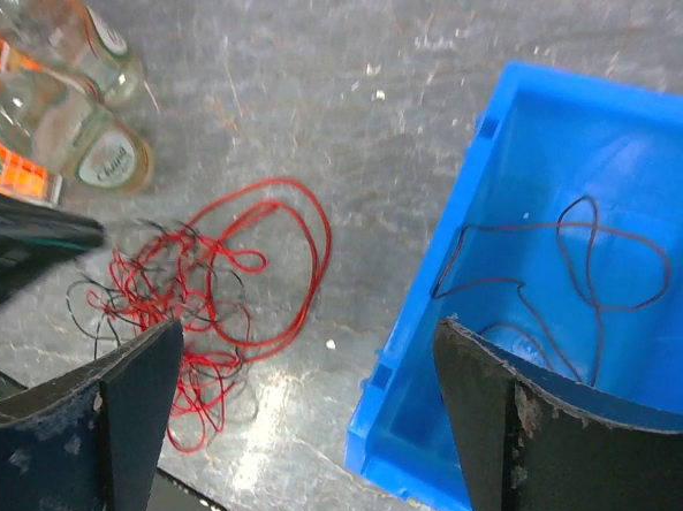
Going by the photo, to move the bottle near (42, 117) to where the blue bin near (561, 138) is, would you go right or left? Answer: Right
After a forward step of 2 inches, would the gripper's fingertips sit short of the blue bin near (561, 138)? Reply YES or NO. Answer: YES
